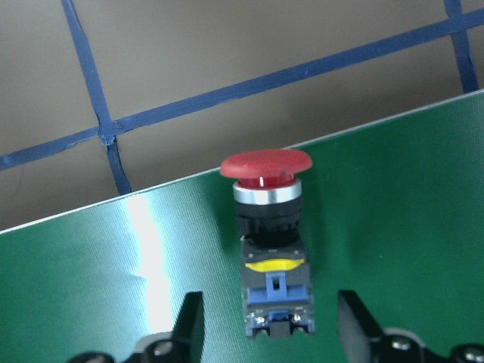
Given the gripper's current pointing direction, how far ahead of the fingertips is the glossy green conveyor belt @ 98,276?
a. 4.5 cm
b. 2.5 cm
b.

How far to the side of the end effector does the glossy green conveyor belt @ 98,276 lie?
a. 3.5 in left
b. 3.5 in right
a.

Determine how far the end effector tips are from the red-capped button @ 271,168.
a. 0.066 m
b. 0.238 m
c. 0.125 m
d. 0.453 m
a.

